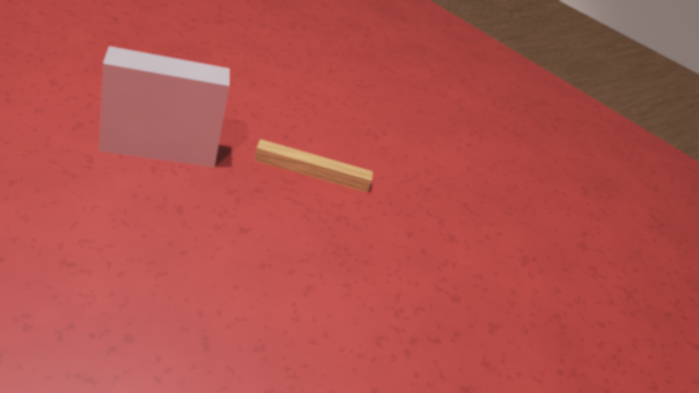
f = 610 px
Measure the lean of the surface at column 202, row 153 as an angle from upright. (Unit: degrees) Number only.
0
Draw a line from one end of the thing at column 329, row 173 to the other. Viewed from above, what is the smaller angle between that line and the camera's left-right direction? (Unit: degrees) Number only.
5
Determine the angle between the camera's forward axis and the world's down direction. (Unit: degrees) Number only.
55
